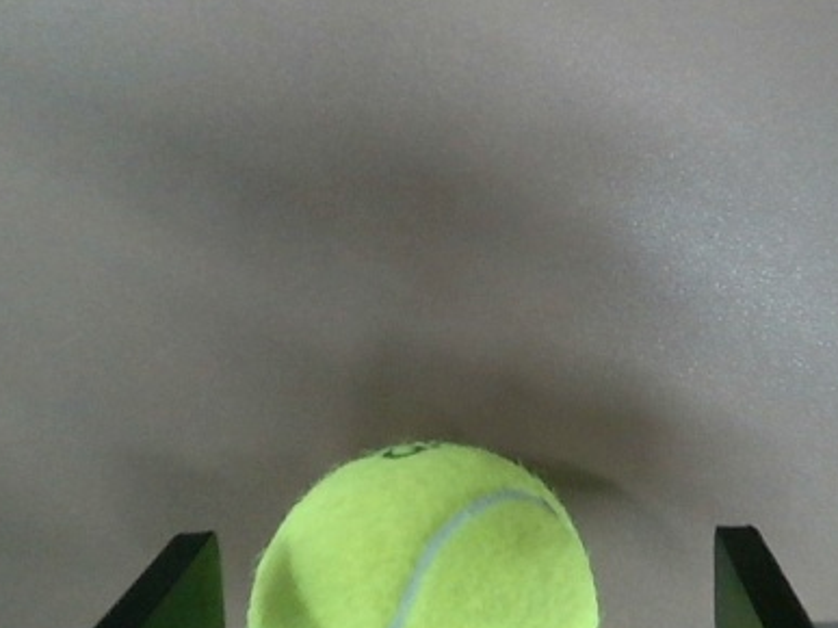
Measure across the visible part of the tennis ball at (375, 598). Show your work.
Real size ≈ 6.3 cm
Opposite edges: (252, 598), (596, 598)
Size in the image = 596 - 252 = 344 px
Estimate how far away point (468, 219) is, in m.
0.18
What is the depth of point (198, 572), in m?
0.14
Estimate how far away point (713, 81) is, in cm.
18.2
